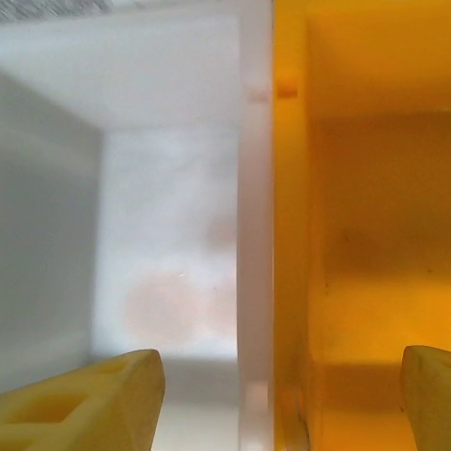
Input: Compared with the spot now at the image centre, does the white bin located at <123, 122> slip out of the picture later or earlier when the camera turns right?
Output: Earlier.
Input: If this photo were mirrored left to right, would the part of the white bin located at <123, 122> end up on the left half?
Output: No.
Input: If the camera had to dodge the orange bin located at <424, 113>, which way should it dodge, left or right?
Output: Left.
